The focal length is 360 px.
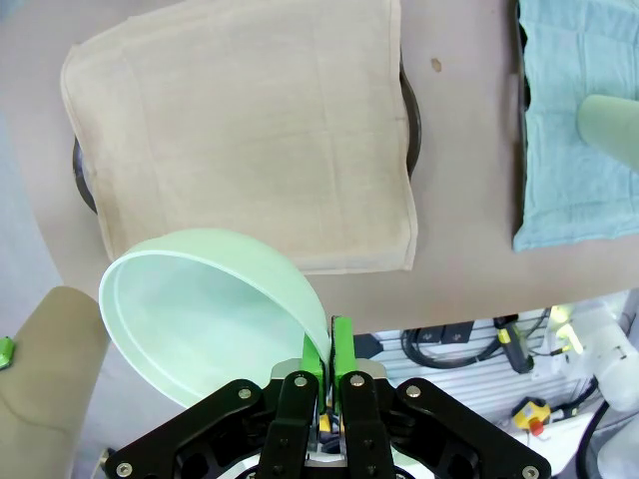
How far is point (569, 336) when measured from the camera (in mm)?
650

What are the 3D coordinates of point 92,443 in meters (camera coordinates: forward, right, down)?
(2.519, -2.099, 1.800)

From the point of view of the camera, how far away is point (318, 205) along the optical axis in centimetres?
42.3

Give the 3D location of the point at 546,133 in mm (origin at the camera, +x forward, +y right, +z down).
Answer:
(361, 267, -135)

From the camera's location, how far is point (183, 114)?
14.97 inches

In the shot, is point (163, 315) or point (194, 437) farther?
point (163, 315)

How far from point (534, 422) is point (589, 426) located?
0.271 metres

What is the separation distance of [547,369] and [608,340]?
0.191 meters

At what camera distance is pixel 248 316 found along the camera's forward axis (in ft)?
0.555

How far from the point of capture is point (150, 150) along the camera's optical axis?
15.78 inches

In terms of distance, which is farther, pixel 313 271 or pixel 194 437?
pixel 313 271

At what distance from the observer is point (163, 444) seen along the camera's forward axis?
0.266ft

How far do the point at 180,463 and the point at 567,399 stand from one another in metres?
1.124

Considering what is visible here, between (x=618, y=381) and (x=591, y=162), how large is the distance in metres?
0.437

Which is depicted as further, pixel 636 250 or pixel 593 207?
pixel 636 250

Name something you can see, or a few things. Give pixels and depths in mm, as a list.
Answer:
- bowl [210,308]: 169 mm
- mat [250,130]: 387 mm

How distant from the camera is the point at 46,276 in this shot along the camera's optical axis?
1.470 meters

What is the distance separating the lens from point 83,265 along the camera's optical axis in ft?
1.623
